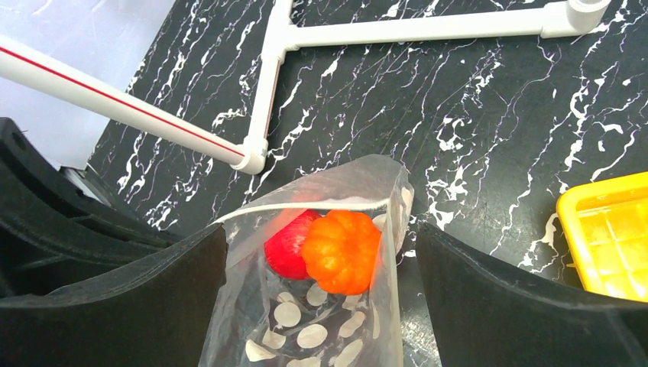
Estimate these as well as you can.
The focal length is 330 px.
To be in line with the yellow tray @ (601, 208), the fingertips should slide 27 cm right.
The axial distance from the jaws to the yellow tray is 10 cm.
